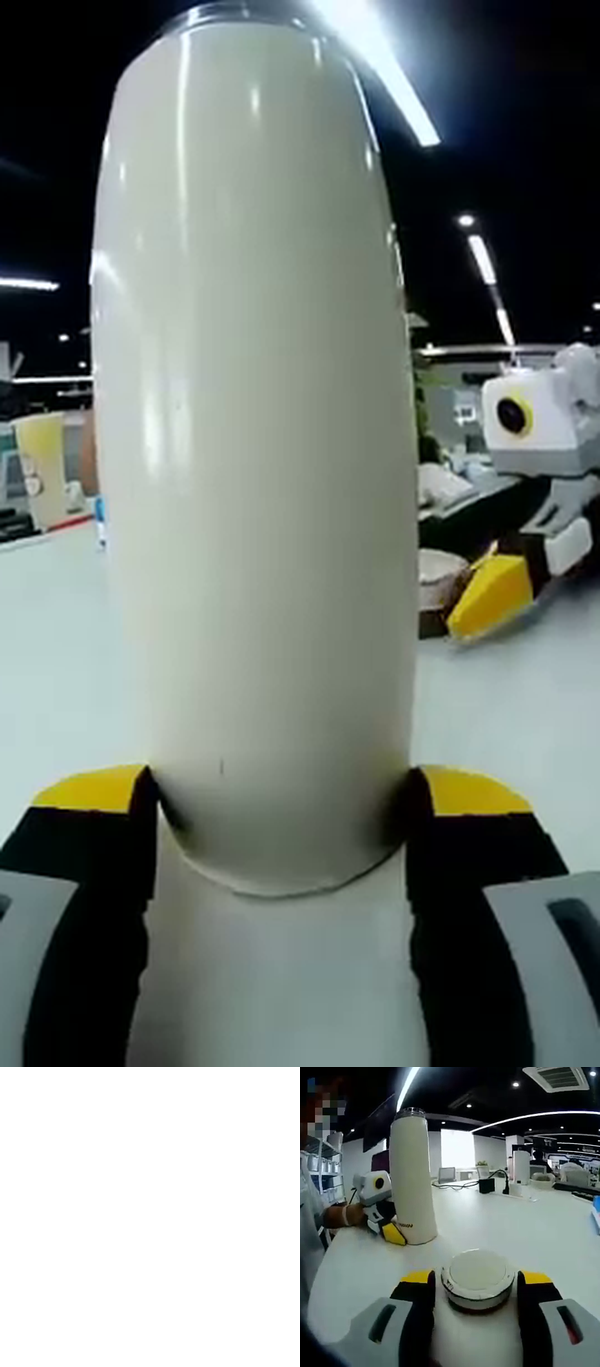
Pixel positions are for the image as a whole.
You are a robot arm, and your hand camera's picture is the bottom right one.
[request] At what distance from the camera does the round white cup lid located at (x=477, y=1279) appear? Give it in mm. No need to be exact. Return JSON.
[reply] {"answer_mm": 89}
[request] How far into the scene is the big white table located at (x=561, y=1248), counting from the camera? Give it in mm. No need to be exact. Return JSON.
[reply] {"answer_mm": 133}
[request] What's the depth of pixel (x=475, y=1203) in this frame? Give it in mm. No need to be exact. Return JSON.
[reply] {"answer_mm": 399}
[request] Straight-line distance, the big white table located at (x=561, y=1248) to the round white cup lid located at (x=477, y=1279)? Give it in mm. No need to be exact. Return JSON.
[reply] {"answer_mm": 142}
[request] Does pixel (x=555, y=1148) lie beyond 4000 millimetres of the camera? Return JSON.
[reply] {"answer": false}
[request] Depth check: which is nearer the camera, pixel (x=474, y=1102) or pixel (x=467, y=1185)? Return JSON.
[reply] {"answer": "pixel (x=467, y=1185)"}
